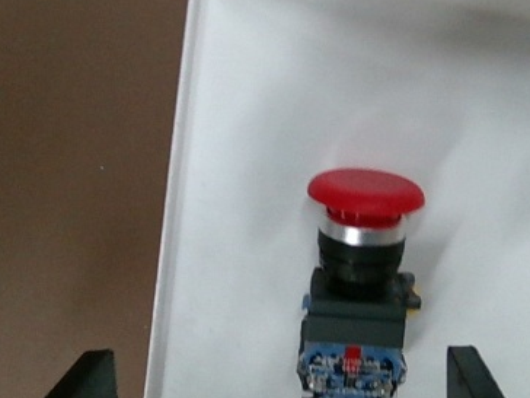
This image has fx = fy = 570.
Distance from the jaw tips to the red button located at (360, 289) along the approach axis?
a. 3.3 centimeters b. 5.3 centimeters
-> b
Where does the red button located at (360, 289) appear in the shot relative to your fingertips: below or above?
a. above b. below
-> a
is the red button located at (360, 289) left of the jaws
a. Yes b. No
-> b
